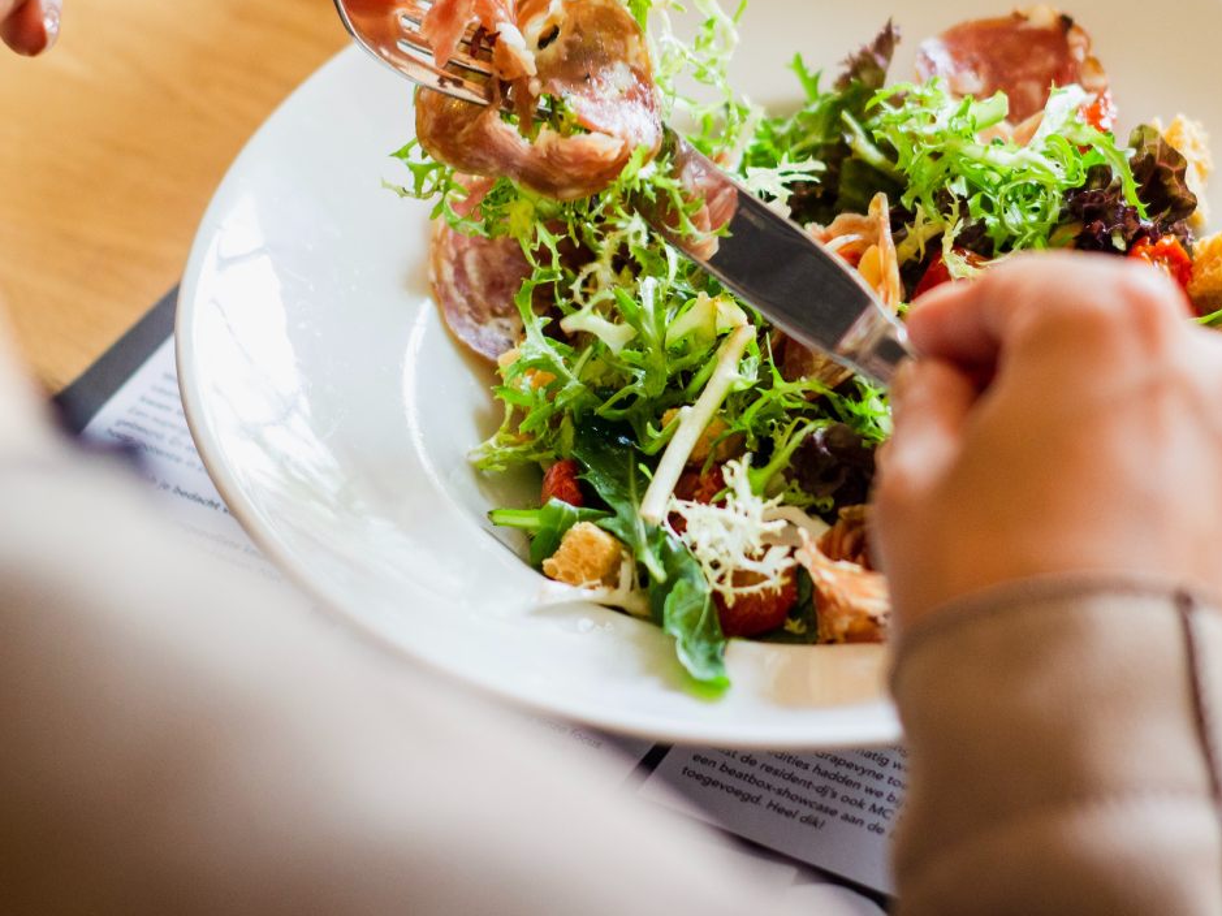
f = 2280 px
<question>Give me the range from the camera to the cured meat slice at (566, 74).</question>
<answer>51.8 centimeters</answer>
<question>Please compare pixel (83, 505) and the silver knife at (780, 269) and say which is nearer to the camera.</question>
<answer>pixel (83, 505)</answer>
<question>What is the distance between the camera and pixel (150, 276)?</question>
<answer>63.4 centimeters</answer>
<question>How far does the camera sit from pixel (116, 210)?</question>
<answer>65.5 centimeters</answer>
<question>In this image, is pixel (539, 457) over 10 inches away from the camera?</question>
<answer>yes</answer>
